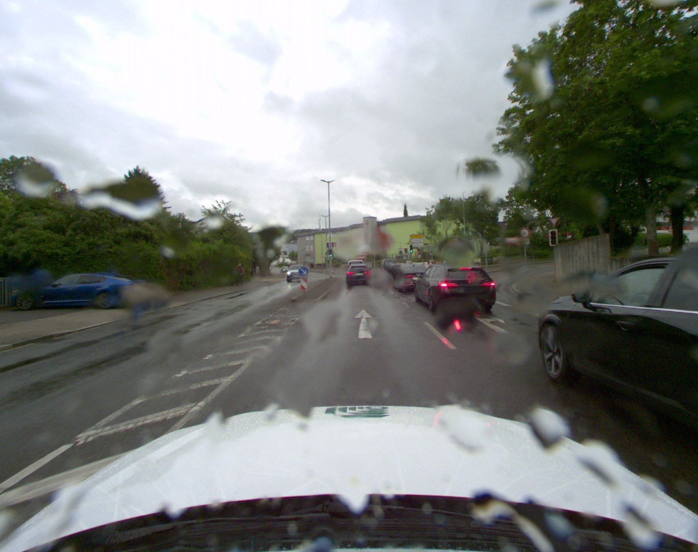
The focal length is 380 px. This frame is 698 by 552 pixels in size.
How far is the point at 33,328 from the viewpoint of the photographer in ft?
35.3

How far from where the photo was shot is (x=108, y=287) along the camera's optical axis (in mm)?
15010

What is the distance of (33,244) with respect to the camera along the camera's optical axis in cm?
1597

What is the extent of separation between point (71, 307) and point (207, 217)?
4421cm

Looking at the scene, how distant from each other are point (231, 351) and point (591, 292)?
5.55 m

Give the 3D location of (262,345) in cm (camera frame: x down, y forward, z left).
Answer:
(126, 720, 161)

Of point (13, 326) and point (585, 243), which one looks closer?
point (13, 326)

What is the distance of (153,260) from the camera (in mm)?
19019

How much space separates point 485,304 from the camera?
11390 mm

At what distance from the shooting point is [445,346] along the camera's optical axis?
11.2 meters

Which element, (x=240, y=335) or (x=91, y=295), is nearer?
(x=240, y=335)

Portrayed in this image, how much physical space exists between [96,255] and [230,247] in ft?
51.9

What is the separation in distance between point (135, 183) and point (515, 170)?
223 ft

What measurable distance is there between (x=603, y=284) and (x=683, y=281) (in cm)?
108

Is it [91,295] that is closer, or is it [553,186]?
[91,295]

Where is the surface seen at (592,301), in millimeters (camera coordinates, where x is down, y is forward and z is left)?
(265, 4168, -2640)

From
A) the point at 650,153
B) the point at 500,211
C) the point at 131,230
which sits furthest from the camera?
the point at 500,211

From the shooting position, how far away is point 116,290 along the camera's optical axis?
15.0 m

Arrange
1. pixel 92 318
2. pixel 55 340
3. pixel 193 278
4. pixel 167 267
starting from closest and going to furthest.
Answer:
pixel 55 340 < pixel 92 318 < pixel 167 267 < pixel 193 278

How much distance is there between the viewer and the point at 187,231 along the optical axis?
3824cm

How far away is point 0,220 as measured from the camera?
56.9 feet

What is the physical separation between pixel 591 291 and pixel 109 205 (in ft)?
72.0

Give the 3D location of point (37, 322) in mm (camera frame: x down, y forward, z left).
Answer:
(1352, 11805, 9460)
